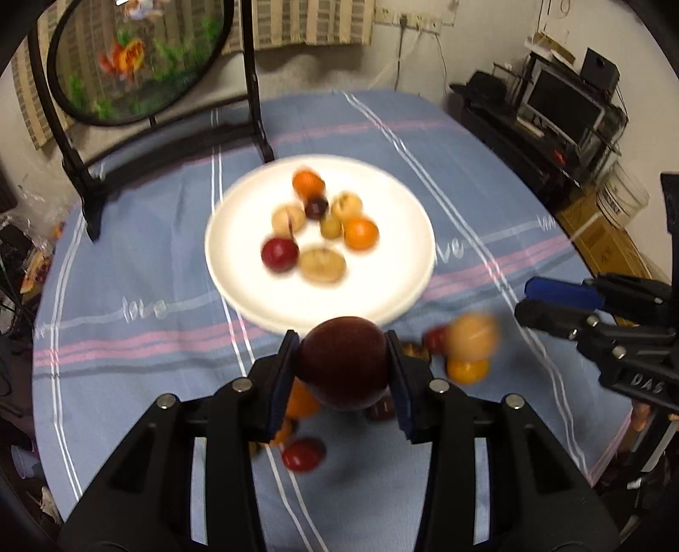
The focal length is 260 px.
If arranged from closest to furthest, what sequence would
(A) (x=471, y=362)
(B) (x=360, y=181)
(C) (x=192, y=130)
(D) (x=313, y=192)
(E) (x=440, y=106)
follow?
(A) (x=471, y=362) < (D) (x=313, y=192) < (B) (x=360, y=181) < (C) (x=192, y=130) < (E) (x=440, y=106)

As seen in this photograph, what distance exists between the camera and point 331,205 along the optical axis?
0.304m

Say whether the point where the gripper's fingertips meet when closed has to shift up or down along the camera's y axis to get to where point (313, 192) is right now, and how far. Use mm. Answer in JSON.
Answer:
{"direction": "up", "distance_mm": 129}

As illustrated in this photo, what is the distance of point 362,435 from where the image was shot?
0.196 meters

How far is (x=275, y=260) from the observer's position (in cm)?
24.6

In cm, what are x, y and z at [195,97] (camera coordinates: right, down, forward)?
(-56.4, -67.3, 73.9)

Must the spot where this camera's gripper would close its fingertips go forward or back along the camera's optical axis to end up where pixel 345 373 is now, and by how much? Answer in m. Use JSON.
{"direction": "back", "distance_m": 0.035}

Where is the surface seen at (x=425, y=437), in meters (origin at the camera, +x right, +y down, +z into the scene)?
(0.026, 0.050, 0.063)

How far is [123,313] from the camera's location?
22.9 centimetres

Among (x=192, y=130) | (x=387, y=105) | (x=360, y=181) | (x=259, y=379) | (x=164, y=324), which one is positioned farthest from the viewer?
(x=387, y=105)

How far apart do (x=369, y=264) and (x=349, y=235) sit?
0.040m

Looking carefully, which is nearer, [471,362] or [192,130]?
[471,362]

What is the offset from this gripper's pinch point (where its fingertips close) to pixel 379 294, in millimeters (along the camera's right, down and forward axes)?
(42, -9, 135)

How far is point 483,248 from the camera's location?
12.05 inches

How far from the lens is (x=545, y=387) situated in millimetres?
209

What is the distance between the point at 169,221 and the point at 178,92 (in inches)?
7.92

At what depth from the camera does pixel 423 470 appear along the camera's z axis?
6.84 inches

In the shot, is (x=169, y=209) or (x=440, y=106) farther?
(x=440, y=106)

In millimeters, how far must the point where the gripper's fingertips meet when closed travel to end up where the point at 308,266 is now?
117

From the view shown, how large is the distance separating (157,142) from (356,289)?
0.537 metres

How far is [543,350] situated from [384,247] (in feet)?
0.793

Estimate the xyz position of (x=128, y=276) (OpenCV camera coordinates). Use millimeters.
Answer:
(-273, 10, 257)

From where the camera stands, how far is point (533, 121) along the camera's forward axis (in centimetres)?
99.6

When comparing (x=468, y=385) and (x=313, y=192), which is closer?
(x=468, y=385)

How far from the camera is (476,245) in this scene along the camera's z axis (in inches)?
12.14

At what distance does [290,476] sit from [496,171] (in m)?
0.552

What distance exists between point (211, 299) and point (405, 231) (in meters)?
0.236
